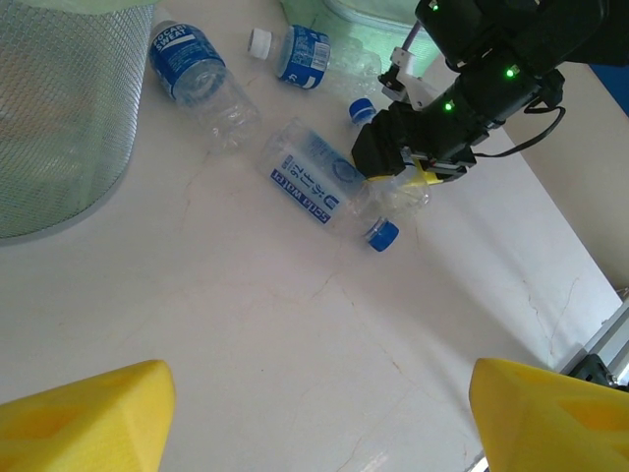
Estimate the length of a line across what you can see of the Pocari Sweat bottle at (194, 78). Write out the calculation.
True size ≈ 6.1 cm
Opposite edges: (171, 96), (221, 59)
Size in pixels = √((221 − 171)² + (96 − 59)²) = 62 px
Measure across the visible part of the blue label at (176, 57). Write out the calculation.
True size ≈ 5.8 cm
Opposite edges: (156, 72), (206, 38)
Size in pixels = √((206 − 156)² + (72 − 38)²) = 60 px
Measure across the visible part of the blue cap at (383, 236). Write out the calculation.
True size ≈ 3.1 cm
Opposite edges: (373, 247), (394, 226)
Size in pixels = √((394 − 373)² + (247 − 226)²) = 30 px
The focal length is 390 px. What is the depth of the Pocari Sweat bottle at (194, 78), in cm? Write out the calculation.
Depth = focal length × true size / size in pixels = 390 × 6.1 / 62 = 38.4 cm
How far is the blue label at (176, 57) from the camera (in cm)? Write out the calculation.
Depth = focal length × true size / size in pixels = 390 × 5.8 / 60 = 37.7 cm
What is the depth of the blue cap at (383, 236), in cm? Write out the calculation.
Depth = focal length × true size / size in pixels = 390 × 3.1 / 30 = 40.3 cm
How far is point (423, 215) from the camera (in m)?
0.489
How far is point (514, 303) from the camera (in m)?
0.491
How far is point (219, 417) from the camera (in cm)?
30.2
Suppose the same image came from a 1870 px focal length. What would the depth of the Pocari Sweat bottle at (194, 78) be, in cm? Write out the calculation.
Depth = focal length × true size / size in pixels = 1870 × 6.1 / 62 = 184.0 cm
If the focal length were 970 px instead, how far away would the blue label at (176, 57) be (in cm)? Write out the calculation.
Depth = focal length × true size / size in pixels = 970 × 5.8 / 60 = 93.8 cm
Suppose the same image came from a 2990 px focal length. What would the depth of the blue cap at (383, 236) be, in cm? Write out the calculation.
Depth = focal length × true size / size in pixels = 2990 × 3.1 / 30 = 309.0 cm
